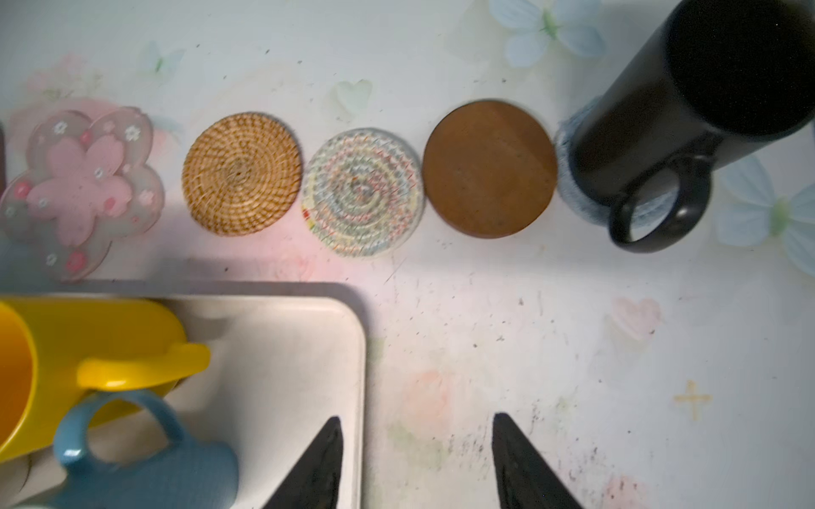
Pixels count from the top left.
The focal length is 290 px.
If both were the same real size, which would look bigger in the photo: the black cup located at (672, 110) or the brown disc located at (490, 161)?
the black cup
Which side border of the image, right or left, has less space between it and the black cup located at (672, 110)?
right
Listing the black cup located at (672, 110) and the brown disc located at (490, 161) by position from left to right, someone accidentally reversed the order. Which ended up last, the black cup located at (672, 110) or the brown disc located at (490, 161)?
the brown disc
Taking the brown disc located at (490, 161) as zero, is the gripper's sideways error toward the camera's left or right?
left
